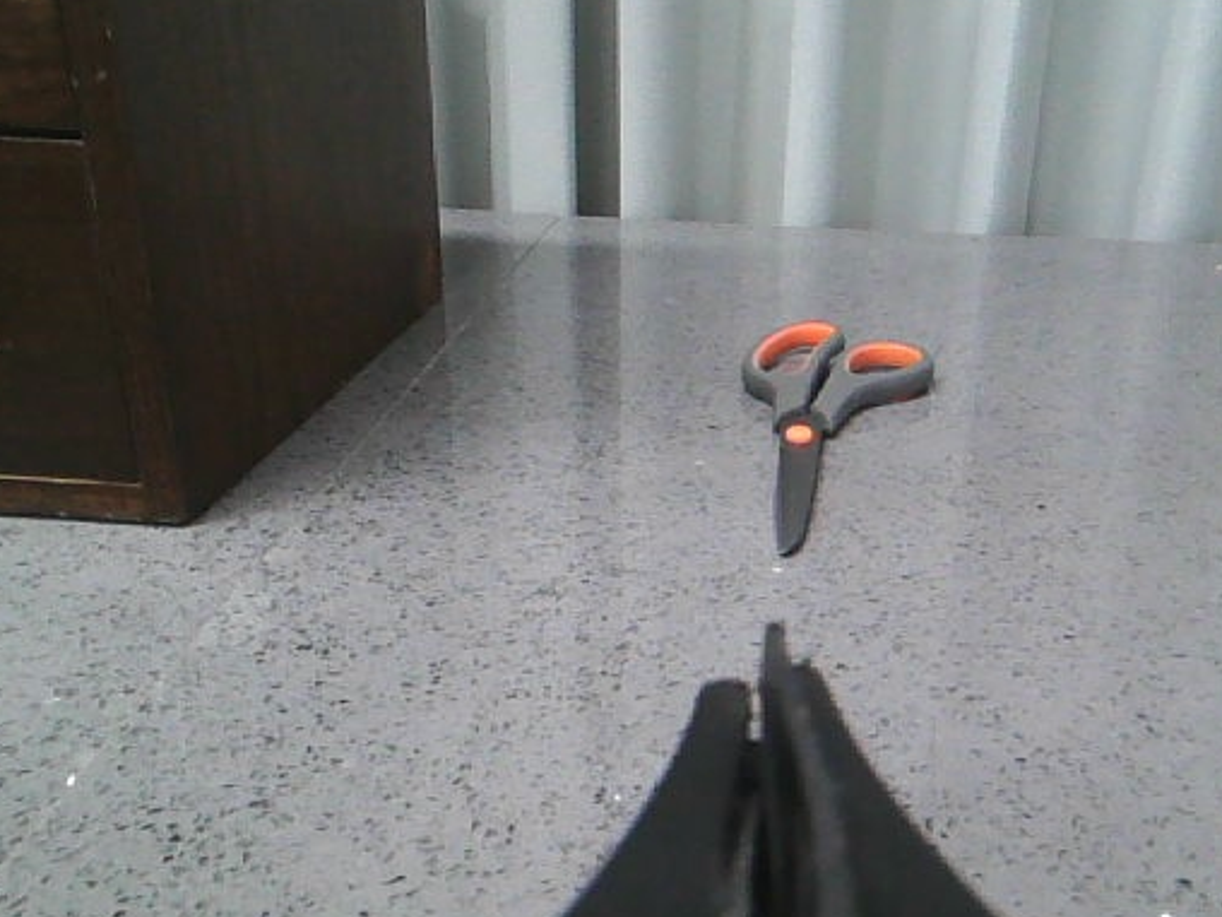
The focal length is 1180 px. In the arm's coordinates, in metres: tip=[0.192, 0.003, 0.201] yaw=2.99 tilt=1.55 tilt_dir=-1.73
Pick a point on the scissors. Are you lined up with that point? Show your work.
Scissors: at (814, 407)
Going straight down, the gripper lands: below the image
Error right in the image ≈ 0.022 m
Error up in the image ≈ 0.330 m
Image right, in the arm's axes = (cos(yaw), sin(yaw)) = (cos(2.99), sin(2.99)) = (-0.989, 0.151)
Image up, in the arm's axes = (-sin(yaw), cos(yaw)) = (-0.151, -0.989)
Move = error right × image right + error up × image up = 0.022 × (-0.989, 0.151) + 0.330 × (-0.151, -0.989) = (-0.072, -0.323) m
Goal = tip + move = (0.192, 0.003) + (-0.072, -0.323) = (0.120, -0.320) m
Distance to move = √((-0.072)² + (-0.323)²) = 0.331 m
Lined up (within 0.02 m)? 0.331 ≥ 0.02, so no
